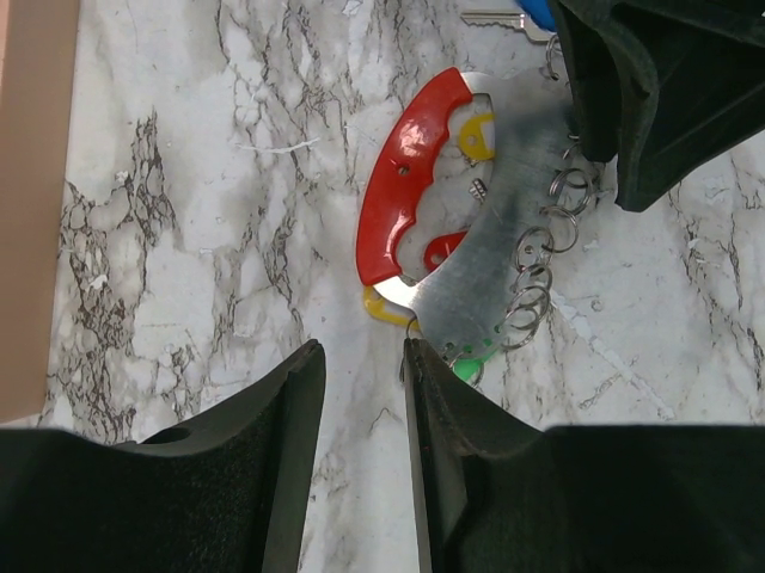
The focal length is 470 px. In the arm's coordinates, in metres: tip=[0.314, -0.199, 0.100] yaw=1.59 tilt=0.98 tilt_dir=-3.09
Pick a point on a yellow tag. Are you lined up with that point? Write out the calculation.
Yellow tag: pixel (473, 146)
Spot straight below the gripper: (380, 347)
Error right in the picture ≈ 0.048 m
Error up in the picture ≈ 0.100 m
Picture right, in the arm's axes = (cos(yaw), sin(yaw)) = (cos(1.59), sin(1.59)) = (-0.019, 1.000)
Picture up, in the arm's axes = (-sin(yaw), cos(yaw)) = (-1.000, -0.019)
Move = error right * picture right + error up * picture up = 0.048 * (-0.019, 1.000) + 0.100 * (-1.000, -0.019) = (-0.101, 0.046) m
New position = tip + move = (0.314, -0.199) + (-0.101, 0.046) = (0.213, -0.153) m
Distance to move = sqrt((-0.101)^2 + 0.046^2) = 0.111 m
Lined up (within 0.02 m)? 0.111 >= 0.02, so no
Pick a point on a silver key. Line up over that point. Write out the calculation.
Silver key: pixel (510, 18)
Spot straight below the gripper: (380, 347)
Error right in the picture ≈ 0.069 m
Error up in the picture ≈ 0.168 m
Picture right, in the arm's axes = (cos(yaw), sin(yaw)) = (cos(1.59), sin(1.59)) = (-0.019, 1.000)
Picture up, in the arm's axes = (-sin(yaw), cos(yaw)) = (-1.000, -0.019)
Move = error right * picture right + error up * picture up = 0.069 * (-0.019, 1.000) + 0.168 * (-1.000, -0.019) = (-0.169, 0.066) m
New position = tip + move = (0.314, -0.199) + (-0.169, 0.066) = (0.145, -0.133) m
Distance to move = sqrt((-0.169)^2 + 0.066^2) = 0.181 m
Lined up already (within 0.02 m)? 0.181 >= 0.02, so no
